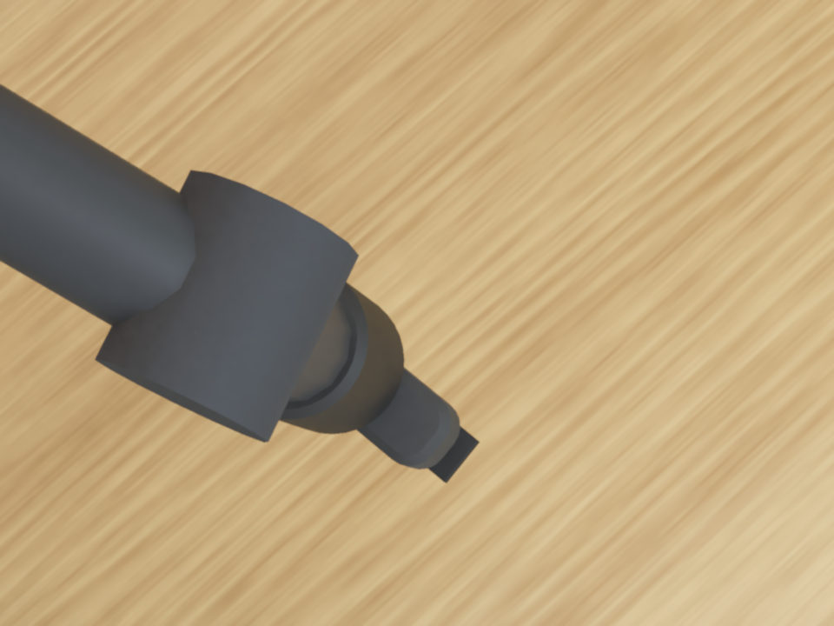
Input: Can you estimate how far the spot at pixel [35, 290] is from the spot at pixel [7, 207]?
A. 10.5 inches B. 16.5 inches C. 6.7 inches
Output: B. 16.5 inches
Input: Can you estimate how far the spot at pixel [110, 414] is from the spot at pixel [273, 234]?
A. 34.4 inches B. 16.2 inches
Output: B. 16.2 inches
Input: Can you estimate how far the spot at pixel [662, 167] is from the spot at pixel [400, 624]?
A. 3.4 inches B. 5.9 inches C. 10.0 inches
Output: C. 10.0 inches
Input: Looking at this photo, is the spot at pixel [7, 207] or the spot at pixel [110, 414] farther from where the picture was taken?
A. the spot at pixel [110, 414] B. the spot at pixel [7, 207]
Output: A. the spot at pixel [110, 414]
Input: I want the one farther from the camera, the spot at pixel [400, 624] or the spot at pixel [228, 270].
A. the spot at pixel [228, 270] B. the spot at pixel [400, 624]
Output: B. the spot at pixel [400, 624]
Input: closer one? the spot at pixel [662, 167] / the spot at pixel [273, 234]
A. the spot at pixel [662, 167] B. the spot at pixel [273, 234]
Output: B. the spot at pixel [273, 234]
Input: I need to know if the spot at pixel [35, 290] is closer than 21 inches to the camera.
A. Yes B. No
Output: B. No
